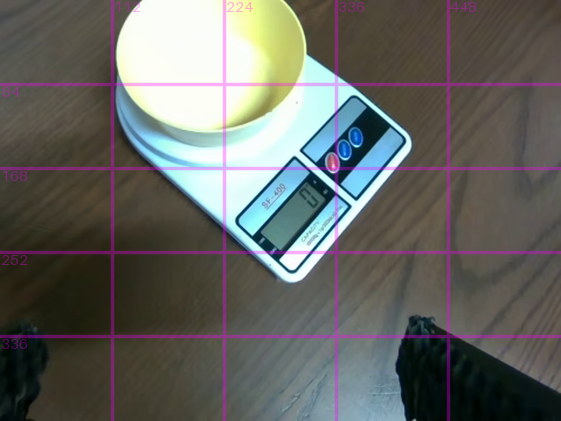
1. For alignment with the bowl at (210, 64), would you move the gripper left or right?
left
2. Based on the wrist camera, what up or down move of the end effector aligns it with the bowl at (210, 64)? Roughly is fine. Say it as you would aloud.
five centimetres up
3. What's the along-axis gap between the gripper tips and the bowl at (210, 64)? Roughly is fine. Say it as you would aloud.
twenty-three centimetres
